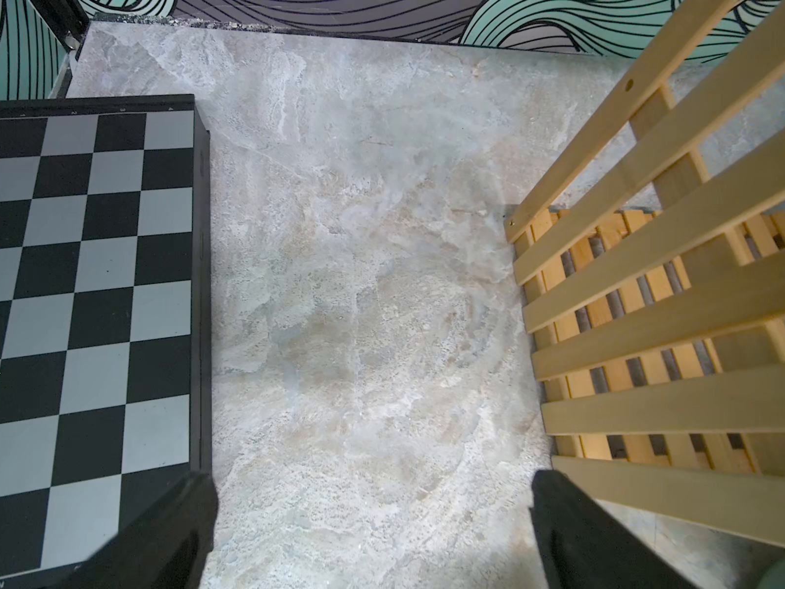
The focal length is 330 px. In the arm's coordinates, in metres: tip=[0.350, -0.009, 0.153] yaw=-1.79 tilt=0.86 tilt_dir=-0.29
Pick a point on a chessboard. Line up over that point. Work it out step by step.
Chessboard: at (59, 412)
Spot straight below the gripper: (354, 461)
Offset right in the image ≈ -0.172 m
Offset up in the image ≈ 0.027 m
Image right, in the arm's axes = (cos(yaw), sin(yaw)) = (cos(-1.79), sin(-1.79)) = (-0.217, -0.976)
Image up, in the arm's axes = (-sin(yaw), cos(yaw)) = (0.976, -0.217)
Move = offset right * image right + offset up * image up = -0.172 * (-0.217, -0.976) + 0.027 * (0.976, -0.217) = (0.064, 0.162) m
Target = tip + move = (0.350, -0.009) + (0.064, 0.162) = (0.414, 0.153) m
Length of the move = sqrt(0.064^2 + 0.162^2) = 0.174 m
Lined up before moving (within 0.02 m)? 0.174 >= 0.02, so no
